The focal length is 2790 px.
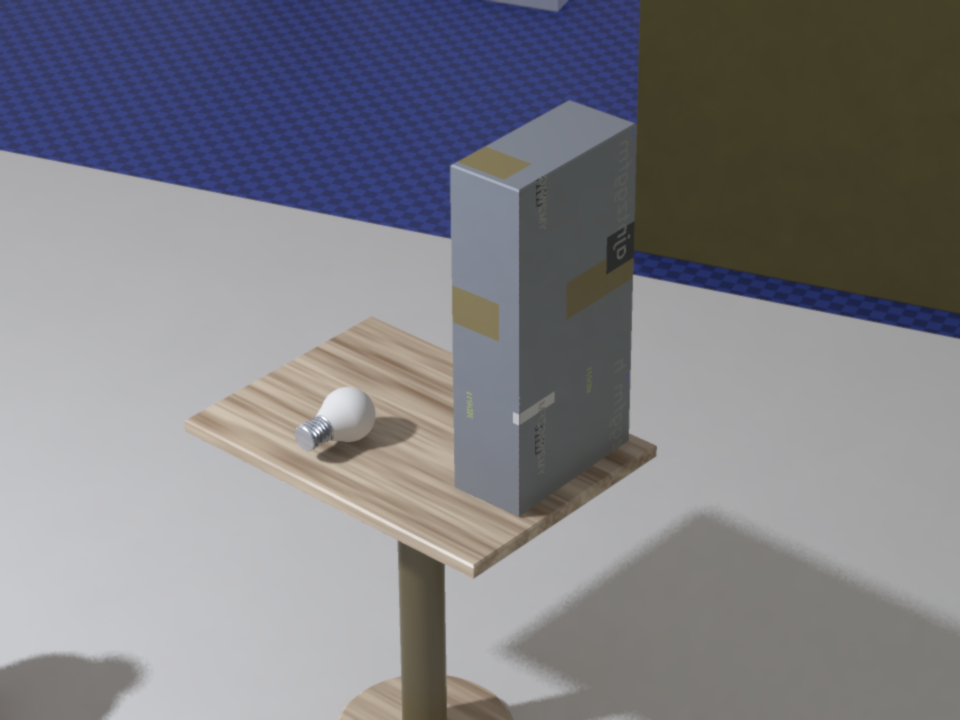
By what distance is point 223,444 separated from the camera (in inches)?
54.52

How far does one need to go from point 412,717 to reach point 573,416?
227mm

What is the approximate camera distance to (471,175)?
4.092ft

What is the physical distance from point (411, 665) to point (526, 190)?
1.059 feet

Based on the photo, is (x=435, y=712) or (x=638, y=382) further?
(x=638, y=382)

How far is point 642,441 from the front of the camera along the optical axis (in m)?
1.38

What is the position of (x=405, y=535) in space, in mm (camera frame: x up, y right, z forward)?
(-83, -35, 1314)

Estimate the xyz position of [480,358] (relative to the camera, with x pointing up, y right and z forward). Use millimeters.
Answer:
(1, 0, 1294)

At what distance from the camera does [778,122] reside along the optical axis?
126.31 inches

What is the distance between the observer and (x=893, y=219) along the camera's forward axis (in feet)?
10.54

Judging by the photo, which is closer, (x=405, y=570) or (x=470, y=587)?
(x=405, y=570)

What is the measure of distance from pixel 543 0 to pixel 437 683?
260.6 centimetres

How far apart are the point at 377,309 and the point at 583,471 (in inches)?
21.43

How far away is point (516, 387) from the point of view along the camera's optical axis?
1286mm

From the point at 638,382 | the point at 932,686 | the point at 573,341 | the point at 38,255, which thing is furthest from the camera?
the point at 38,255

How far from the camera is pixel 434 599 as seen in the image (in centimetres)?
142.9

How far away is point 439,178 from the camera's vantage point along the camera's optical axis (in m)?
3.54
